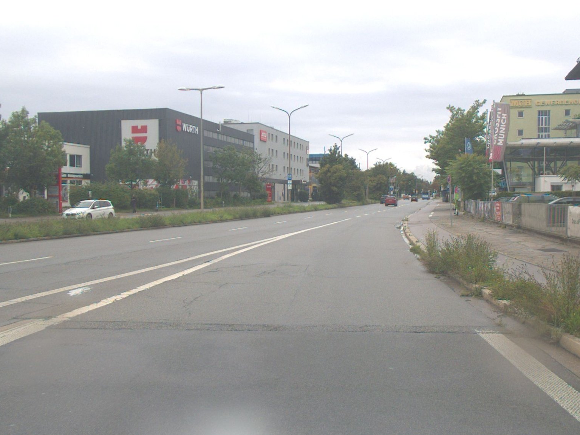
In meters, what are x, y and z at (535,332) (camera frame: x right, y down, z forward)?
(3.09, 1.38, 7.58)

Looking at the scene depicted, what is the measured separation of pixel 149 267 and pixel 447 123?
5913cm

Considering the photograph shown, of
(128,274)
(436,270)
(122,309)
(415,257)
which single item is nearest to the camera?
(122,309)

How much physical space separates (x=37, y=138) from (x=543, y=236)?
45.3m

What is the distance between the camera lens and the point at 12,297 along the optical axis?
10.1 m

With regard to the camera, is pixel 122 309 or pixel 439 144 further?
pixel 439 144

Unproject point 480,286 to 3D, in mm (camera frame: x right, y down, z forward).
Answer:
(3451, 1193, 10954)

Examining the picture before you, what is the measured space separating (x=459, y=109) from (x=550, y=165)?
1241 centimetres

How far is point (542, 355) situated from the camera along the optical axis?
248 inches

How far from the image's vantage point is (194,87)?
1607 inches

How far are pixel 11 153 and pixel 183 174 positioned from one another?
90.7 ft

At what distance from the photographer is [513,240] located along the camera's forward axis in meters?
20.9

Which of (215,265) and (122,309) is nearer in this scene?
(122,309)

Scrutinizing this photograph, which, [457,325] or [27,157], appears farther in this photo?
[27,157]

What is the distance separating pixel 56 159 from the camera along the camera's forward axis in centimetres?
5159

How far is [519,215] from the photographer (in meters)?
26.6

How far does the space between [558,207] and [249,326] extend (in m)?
16.0

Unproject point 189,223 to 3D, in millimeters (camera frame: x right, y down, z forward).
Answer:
(-5759, 310, 35419)

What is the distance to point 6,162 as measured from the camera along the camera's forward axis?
48.7 m

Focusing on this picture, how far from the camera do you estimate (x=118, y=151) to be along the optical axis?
67363 millimetres

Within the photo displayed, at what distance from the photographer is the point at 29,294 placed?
10.5 m

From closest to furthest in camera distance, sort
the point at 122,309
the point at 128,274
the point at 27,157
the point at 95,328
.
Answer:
the point at 95,328 → the point at 122,309 → the point at 128,274 → the point at 27,157

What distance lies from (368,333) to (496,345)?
1.51 m
